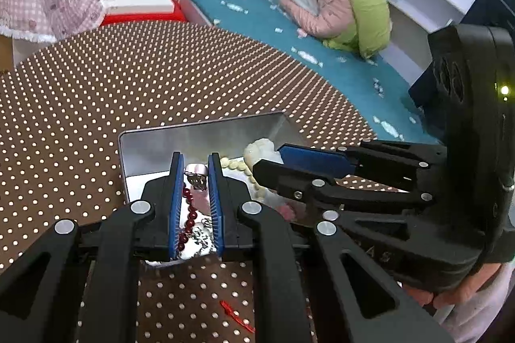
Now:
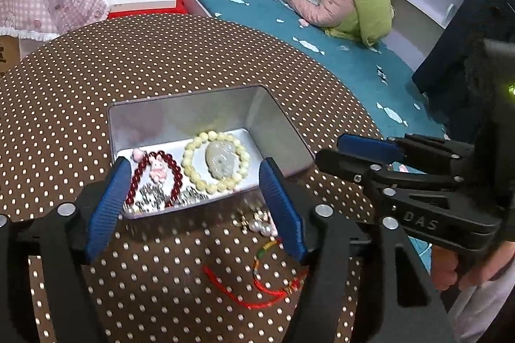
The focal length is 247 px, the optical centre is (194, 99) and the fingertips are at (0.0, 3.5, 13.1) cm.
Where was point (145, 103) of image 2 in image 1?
[160, 130]
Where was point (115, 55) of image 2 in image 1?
[117, 66]
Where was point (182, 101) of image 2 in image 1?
[199, 128]
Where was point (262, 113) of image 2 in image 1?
[278, 138]
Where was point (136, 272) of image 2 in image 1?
[150, 310]
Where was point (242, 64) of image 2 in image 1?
[246, 77]
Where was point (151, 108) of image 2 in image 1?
[165, 135]
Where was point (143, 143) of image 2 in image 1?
[156, 169]
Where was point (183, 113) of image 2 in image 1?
[198, 139]
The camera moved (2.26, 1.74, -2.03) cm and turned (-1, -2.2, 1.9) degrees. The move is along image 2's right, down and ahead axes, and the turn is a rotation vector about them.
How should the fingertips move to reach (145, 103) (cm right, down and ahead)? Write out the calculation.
In image 1: (160, 130)
Lens distortion: small
Without the rotation = (160, 130) rotated by (1, 2.2, -1.9) degrees = (171, 126)
Shift in x = 171 − 145 = 26 px
Pixels from centre = 171 − 194 = -23 px
Depth = (focal length × move right − pixels from centre × move ahead) / shift = (247 × 2.26 − (-23) × (-2.03)) / 26 = (558.22 − 46.69) / 26 = 511.53 / 26 = 19.7 cm
Right of the camera = (x − centre x) × depth / focal length = (145 − 194) × 19.7 / 247 = -3.9 cm
Down from the camera = (y − centre y) × depth / focal length = (103 − 99) × 19.7 / 247 = 0.3 cm
Offset = (right, down, depth) − fingertips = (-3.9, 0.3, 19.7) − (0.0, 3.5, 13.1) = (-3.9, -3.2, 6.6) cm
Between the fingers? no
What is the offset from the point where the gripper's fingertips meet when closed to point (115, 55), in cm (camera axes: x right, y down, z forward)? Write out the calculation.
In image 1: (117, 66)
Lens distortion: too large to triangulate
Depth by eye ≈ 35.1 cm
Right of the camera ≈ -11.8 cm
Down from the camera ≈ -6.6 cm
Offset = (right, down, depth) − fingertips = (-11.8, -6.6, 35.1) − (0.0, 3.5, 13.1) = (-11.8, -10.1, 22.0) cm
Between the fingers? no
